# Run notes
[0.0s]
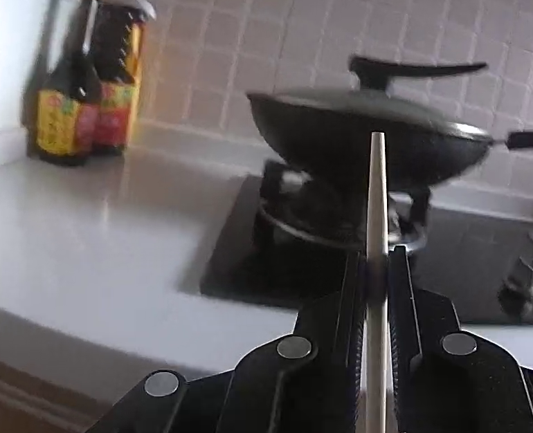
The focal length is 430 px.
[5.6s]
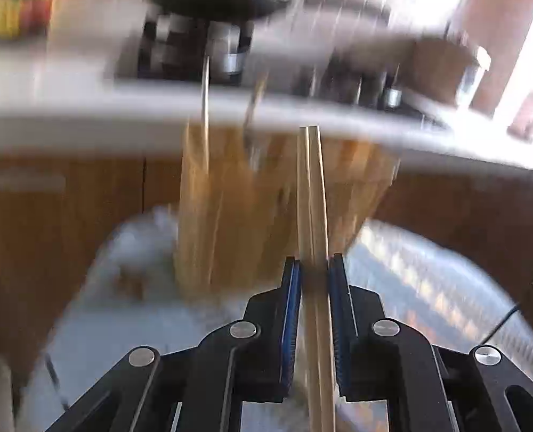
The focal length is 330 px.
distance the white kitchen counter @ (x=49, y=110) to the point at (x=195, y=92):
194 millimetres
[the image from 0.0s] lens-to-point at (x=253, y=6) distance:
733 millimetres
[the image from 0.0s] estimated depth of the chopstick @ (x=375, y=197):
134 millimetres
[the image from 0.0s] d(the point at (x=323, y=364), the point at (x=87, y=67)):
599 millimetres
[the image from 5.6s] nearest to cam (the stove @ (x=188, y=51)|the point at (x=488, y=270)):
the stove @ (x=188, y=51)
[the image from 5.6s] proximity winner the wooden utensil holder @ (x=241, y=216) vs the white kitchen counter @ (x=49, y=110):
the wooden utensil holder
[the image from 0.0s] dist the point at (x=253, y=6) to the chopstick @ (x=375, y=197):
714 millimetres
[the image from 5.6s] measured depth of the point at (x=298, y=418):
228 millimetres
